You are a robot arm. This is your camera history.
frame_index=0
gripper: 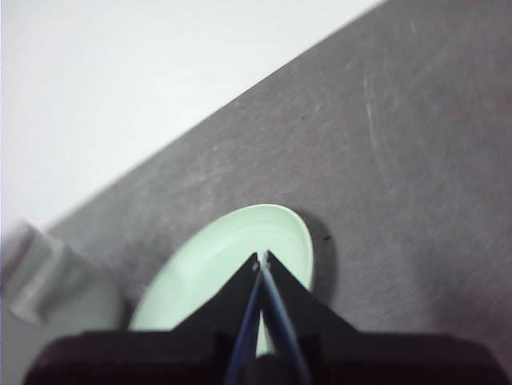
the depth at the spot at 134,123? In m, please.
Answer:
0.811 meters
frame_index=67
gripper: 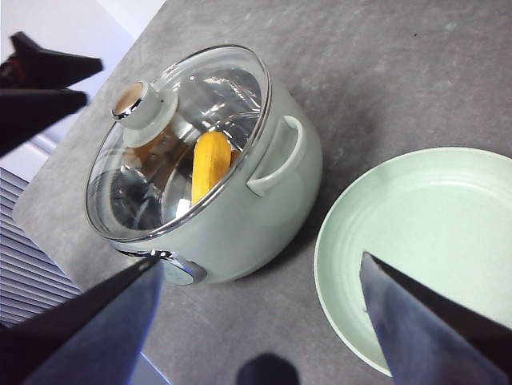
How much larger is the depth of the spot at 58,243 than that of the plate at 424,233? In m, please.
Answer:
0.346 meters
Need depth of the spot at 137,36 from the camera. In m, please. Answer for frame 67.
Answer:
1.067 meters
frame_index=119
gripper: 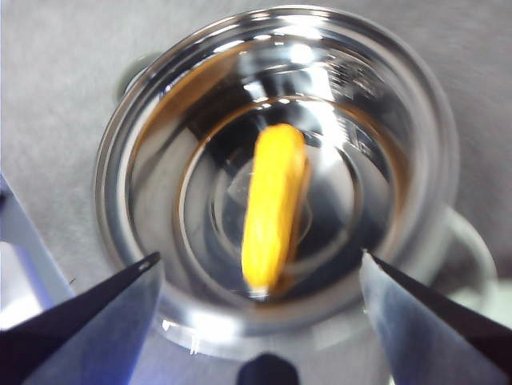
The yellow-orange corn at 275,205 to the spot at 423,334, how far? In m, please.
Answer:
0.181 meters
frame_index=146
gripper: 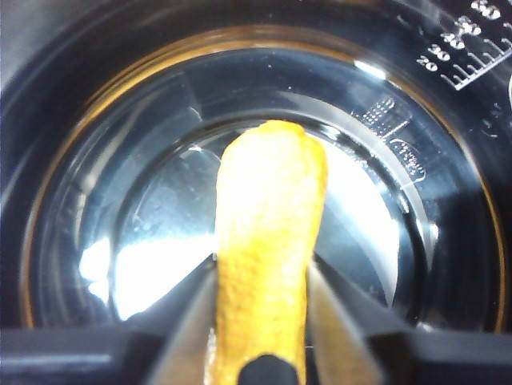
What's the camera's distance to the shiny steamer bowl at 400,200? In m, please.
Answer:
0.176 meters
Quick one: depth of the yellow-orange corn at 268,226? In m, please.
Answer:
0.113 meters
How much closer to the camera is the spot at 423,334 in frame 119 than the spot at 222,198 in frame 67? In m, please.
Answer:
0.206 meters
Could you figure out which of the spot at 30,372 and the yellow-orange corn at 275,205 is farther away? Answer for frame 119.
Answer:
The yellow-orange corn at 275,205
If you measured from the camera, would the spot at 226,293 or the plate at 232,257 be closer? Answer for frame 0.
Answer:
The spot at 226,293
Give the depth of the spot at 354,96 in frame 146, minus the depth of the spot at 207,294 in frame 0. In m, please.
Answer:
-0.195 meters
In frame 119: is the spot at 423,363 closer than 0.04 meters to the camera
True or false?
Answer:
False
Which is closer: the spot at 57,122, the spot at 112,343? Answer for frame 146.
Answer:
The spot at 112,343
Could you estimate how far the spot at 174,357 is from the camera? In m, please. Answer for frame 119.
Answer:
0.336 meters
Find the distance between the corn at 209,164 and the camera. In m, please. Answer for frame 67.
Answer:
0.399 meters
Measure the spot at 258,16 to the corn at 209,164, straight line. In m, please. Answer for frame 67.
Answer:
0.433 meters
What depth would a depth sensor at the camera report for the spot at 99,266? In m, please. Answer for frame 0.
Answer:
0.568 meters
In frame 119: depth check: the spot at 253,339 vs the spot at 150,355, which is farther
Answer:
The spot at 150,355
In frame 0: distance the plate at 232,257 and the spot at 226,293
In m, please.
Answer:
0.272 meters
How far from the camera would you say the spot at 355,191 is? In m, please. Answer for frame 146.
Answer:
0.178 meters
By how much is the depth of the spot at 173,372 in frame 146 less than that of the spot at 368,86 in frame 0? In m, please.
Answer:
0.370 meters
